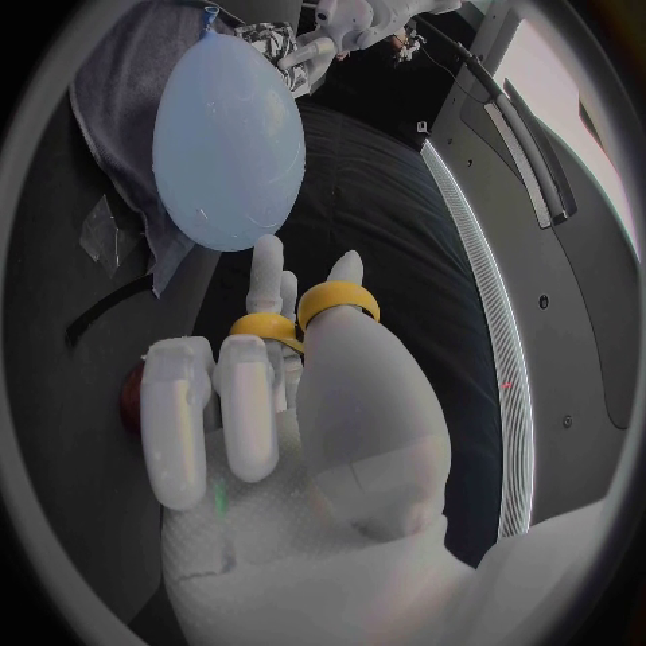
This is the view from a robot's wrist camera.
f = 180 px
The point at (464,210) is how far from the camera?
Options: 2.4 feet | 7.9 feet | 4.4 feet | 1.3 feet

4.4 feet

Depth estimate for the point at (470,290), please.
Options: 4.1 feet | 8.3 feet

4.1 feet

How far is the point at (168,250) from where the picture was taken?
Options: 0.3 feet | 0.7 feet | 0.2 feet

0.7 feet

How far away from the viewer does the point at (388,167) sit?
Options: 4.9 feet | 2.8 feet

4.9 feet

Can you tell how far the point at (390,211) is from the camera?
Options: 0.9 feet | 8.1 feet | 1.9 feet | 4.0 feet

4.0 feet

